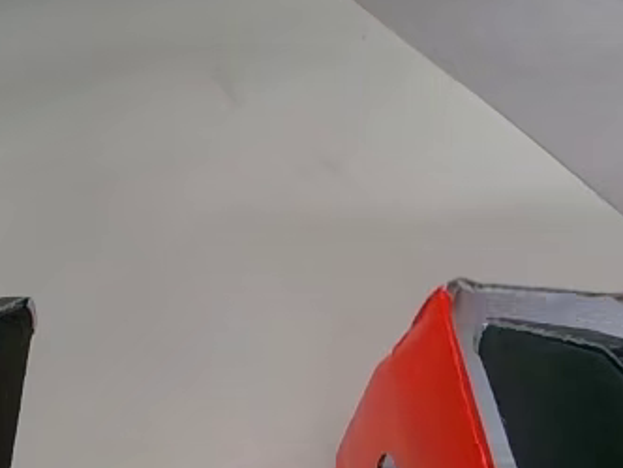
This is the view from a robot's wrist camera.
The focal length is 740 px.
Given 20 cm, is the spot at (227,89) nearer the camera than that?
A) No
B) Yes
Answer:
A
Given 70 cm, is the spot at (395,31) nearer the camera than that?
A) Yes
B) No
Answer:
A
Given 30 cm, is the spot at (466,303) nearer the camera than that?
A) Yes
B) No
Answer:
A
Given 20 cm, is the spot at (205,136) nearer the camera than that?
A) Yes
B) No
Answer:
B
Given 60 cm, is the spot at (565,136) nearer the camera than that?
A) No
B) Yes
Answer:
B
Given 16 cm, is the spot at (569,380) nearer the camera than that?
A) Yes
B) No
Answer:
A
